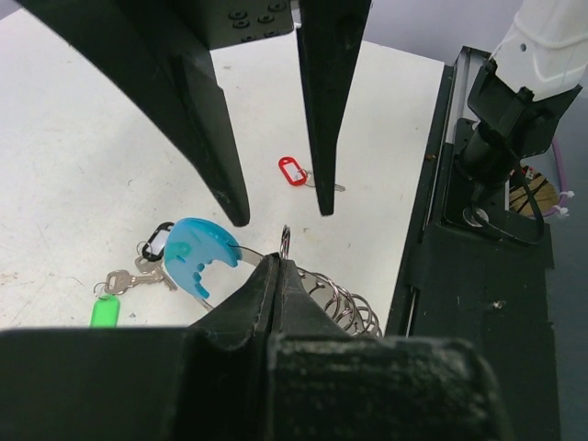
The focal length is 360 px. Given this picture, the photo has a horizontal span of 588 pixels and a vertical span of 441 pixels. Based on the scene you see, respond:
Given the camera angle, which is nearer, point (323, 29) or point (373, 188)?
point (323, 29)

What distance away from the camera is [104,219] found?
38.4 cm

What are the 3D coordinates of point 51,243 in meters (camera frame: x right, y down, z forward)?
(-0.243, 0.020, 0.362)

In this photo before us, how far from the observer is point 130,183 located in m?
0.413

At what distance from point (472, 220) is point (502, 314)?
0.361 feet

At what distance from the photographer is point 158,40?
0.096 metres

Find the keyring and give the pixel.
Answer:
(207, 253)

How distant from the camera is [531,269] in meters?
0.390

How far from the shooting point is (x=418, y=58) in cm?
61.3

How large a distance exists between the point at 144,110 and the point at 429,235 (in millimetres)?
361

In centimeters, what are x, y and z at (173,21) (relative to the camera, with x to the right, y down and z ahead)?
(-3.6, -6.1, 10.7)

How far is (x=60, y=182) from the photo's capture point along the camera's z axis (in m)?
0.406

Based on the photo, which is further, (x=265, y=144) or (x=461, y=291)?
(x=265, y=144)

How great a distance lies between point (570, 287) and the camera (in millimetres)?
381

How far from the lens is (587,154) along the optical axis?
1.660ft

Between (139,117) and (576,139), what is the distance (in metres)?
0.621

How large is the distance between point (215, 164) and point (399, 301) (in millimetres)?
286

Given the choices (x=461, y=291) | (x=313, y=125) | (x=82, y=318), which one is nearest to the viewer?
(x=313, y=125)
